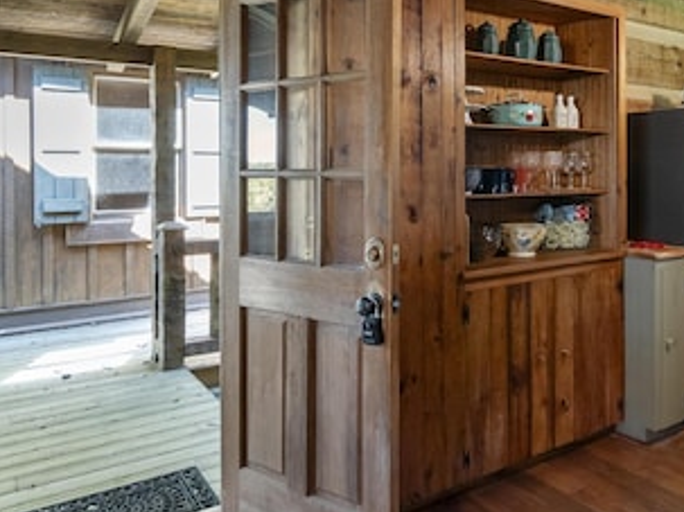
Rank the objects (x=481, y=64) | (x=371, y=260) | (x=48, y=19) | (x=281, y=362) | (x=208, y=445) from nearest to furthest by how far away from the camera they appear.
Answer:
(x=371, y=260), (x=281, y=362), (x=481, y=64), (x=208, y=445), (x=48, y=19)

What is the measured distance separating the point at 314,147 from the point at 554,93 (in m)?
1.67

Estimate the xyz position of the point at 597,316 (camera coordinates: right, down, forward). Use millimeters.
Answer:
(1252, 297, 3041)

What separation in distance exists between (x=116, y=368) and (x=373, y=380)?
11.3 ft

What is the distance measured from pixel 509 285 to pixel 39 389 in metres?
3.31

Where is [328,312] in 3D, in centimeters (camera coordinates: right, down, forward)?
(-3, 18, 224)

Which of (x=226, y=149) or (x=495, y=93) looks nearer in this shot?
(x=226, y=149)

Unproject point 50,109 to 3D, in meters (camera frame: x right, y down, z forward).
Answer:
(-2.74, -1.47, 6.77)

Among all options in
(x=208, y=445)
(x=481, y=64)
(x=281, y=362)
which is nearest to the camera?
(x=281, y=362)

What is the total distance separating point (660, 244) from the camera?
3.21 metres

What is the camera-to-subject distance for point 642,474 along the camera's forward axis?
9.20 feet

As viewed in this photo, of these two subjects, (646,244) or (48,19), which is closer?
(646,244)

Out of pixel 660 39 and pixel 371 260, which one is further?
pixel 660 39

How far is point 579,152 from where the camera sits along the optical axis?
3224mm

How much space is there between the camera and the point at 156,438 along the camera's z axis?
12.4 ft

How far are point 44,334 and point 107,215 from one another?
1.31 m

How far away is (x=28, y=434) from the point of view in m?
3.95

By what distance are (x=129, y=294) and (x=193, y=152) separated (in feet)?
5.21

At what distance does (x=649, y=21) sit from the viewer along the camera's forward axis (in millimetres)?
3628

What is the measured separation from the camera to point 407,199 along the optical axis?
2.48 m

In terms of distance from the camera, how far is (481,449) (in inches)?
110

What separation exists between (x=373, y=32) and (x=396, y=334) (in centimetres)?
96

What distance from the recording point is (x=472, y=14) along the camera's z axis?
298 cm
